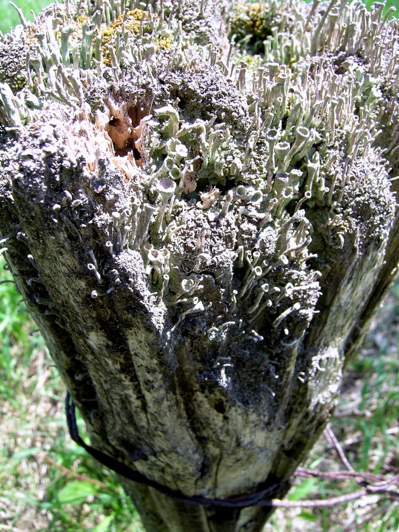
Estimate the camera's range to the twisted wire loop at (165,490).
325 millimetres

